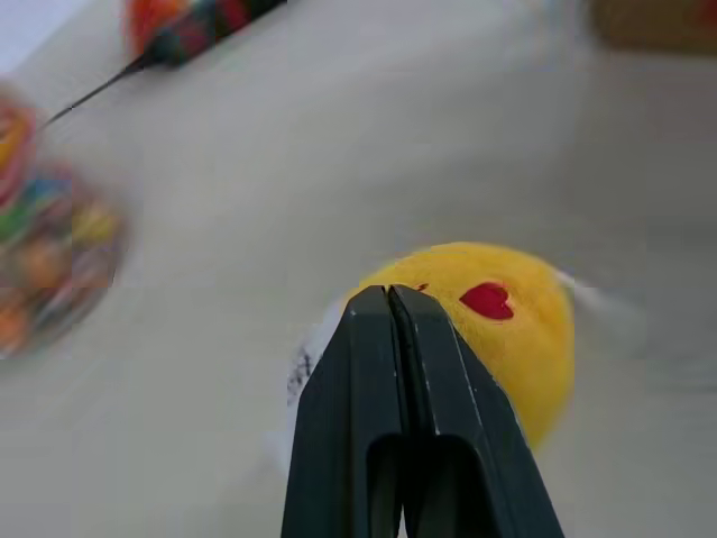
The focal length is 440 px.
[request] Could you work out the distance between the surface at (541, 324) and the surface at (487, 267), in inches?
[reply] Roughly 0.8 in in a straight line.
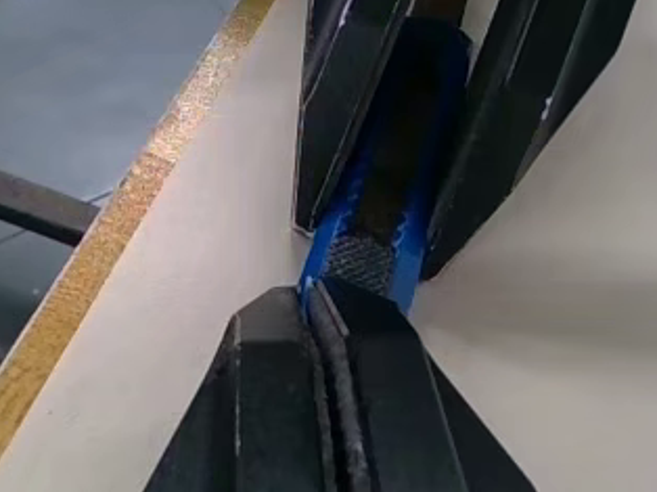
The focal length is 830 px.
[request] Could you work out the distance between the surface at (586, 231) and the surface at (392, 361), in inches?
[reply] Roughly 2.7 in in a straight line.
